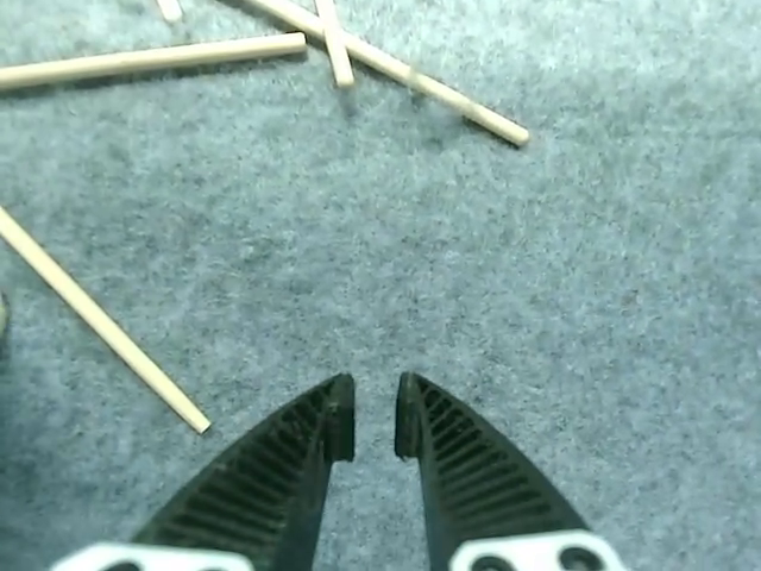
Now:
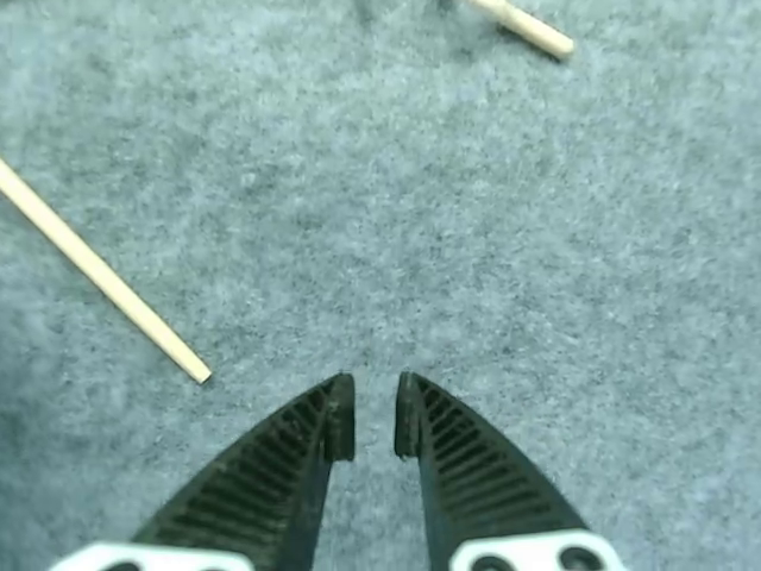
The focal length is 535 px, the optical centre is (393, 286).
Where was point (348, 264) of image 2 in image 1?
[335, 325]
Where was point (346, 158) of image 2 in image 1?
[333, 232]
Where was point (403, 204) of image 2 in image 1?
[383, 271]
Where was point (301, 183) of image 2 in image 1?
[293, 254]
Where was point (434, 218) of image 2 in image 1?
[411, 283]
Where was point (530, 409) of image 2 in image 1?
hidden
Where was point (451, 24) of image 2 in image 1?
[423, 117]
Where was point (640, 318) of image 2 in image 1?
[596, 369]
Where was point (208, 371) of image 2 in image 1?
[208, 422]
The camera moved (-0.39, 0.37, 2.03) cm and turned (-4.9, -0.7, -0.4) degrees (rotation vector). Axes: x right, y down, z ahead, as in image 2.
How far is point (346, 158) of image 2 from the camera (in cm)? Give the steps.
Match in image 1: (333, 232)
Lens distortion: small
Without the rotation = (333, 232) rotated by (4.9, 0.7, 0.4) degrees = (339, 185)
Parallax in y = 185 - 158 = 27 px
Pixels from centre = 185 - 286 = -101 px
Depth = (focal length × move down - pixels from centre × move ahead) / parallax = (535 × 0.37 - (-101) × 2.03) / 27 = (197.95 - (-205.03)) / 27 = 402.98 / 27 = 14.9 cm
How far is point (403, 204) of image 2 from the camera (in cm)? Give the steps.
Match in image 1: (383, 271)
Lens distortion: small
Without the rotation = (383, 271) rotated by (4.9, 0.7, 0.4) degrees = (390, 225)
Parallax in y = 225 - 204 = 21 px
Pixels from centre = 225 - 286 = -61 px
Depth = (focal length × move down - pixels from centre × move ahead) / parallax = (535 × 0.37 - (-61) × 2.03) / 21 = (197.95 - (-123.83)) / 21 = 321.78 / 21 = 15.3 cm
